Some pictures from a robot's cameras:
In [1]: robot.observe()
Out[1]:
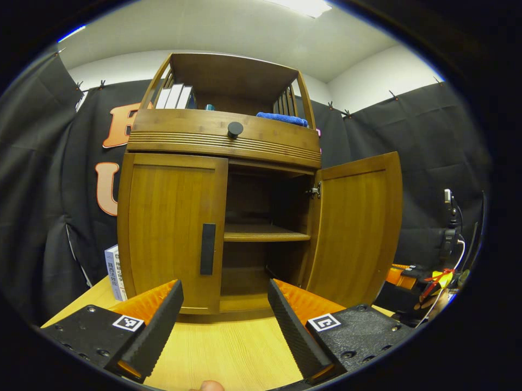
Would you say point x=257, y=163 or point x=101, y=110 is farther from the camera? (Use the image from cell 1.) point x=101, y=110
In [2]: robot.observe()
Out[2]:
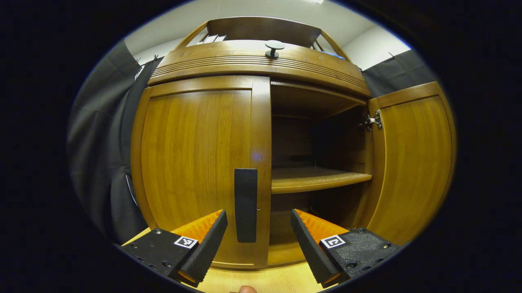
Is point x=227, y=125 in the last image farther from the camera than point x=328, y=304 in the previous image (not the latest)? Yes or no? yes
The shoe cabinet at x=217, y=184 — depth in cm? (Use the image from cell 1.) 42 cm
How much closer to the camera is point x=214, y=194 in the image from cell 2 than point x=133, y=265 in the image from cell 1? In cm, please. 13 cm
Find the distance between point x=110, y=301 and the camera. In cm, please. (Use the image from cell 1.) 33 cm
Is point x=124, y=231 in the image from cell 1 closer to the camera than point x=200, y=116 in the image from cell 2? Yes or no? no
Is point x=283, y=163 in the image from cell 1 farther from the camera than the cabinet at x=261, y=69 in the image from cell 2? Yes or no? yes
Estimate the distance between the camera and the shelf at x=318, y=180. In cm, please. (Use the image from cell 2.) 24 cm
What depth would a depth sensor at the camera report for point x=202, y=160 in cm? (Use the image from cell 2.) 19 cm
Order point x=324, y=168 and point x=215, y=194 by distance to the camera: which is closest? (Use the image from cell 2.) point x=215, y=194
